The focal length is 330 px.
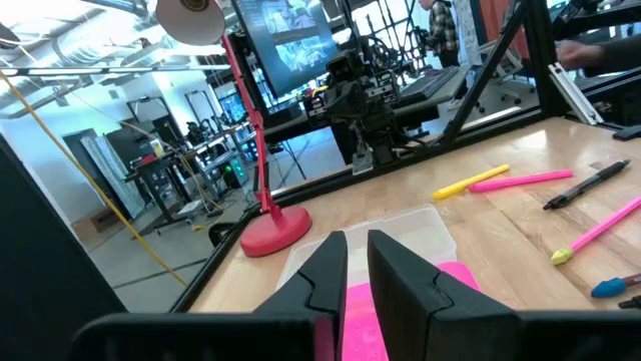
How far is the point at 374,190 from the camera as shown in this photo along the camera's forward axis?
69.0cm

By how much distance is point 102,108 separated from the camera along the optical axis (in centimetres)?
500.7

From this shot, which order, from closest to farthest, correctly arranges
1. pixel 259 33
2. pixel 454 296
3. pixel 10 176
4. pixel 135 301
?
pixel 454 296
pixel 259 33
pixel 10 176
pixel 135 301

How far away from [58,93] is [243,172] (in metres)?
2.76

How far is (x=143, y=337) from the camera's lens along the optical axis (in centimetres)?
3.6

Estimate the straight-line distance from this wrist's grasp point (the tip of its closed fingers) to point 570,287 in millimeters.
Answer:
290

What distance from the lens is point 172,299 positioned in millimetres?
2616

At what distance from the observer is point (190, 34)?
65.5cm

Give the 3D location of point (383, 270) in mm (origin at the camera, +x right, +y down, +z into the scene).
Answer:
(16, 23, 85)

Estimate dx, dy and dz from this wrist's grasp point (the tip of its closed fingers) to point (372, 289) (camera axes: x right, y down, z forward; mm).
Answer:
(5, 13, -12)

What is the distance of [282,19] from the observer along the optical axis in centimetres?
133.2

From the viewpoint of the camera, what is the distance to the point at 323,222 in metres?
0.64

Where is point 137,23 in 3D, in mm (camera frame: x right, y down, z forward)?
(-2385, -2062, 4128)

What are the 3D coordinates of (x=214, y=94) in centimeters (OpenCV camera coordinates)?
(-178.1, -146.6, 531.8)

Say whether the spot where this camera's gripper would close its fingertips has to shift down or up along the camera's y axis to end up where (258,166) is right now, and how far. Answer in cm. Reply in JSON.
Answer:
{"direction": "up", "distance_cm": 5.5}

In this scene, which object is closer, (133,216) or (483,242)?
(483,242)

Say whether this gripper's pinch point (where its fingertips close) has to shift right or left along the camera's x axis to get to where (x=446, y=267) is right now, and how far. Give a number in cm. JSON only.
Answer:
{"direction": "right", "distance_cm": 11.6}

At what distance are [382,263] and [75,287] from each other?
2.77 m

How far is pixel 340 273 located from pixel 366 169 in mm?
703

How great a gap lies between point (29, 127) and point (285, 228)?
18.524 ft

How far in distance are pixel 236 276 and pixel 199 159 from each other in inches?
182.95

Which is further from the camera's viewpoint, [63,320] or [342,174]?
[63,320]

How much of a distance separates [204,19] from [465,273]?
665mm

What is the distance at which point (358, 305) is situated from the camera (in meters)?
0.36

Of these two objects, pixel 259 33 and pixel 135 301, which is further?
pixel 135 301

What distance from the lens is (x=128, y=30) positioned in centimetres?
416.3

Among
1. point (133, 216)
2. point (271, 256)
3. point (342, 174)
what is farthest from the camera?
point (133, 216)
